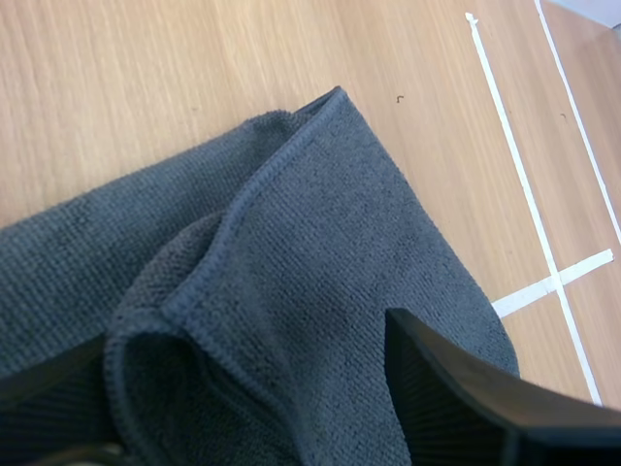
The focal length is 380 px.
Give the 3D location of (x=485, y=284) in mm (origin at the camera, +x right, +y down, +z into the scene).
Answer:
(115, 37, 256)

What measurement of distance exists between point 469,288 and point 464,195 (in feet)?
0.343

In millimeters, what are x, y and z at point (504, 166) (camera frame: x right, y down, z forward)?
(153, -52, 306)

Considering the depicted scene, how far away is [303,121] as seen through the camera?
0.495 ft

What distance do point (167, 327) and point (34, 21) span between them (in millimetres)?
134

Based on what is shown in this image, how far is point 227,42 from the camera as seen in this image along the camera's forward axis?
18.7 cm

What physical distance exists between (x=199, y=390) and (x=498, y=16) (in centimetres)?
42.2

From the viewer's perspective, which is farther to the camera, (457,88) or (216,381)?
(457,88)

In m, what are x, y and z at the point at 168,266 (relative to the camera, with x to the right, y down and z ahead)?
(-0.039, 0.010, 0.099)

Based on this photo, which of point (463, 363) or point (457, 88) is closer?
point (463, 363)

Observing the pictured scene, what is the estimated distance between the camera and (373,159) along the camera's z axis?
158 millimetres

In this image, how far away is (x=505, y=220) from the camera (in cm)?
28.8

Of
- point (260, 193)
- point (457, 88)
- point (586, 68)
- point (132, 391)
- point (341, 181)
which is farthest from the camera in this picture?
point (586, 68)

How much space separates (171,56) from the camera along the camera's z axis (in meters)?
0.169

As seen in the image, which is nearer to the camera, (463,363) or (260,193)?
(463,363)

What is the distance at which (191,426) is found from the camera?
103 mm

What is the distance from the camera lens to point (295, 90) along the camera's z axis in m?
0.204

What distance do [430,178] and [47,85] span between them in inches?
8.22

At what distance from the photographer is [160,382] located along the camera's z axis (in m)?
0.097

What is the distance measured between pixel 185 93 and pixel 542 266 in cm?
29.1

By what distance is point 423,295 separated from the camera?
16.0 cm

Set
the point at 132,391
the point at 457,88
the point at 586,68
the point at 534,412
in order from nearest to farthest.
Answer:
the point at 534,412
the point at 132,391
the point at 457,88
the point at 586,68

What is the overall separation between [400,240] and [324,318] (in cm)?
5.0
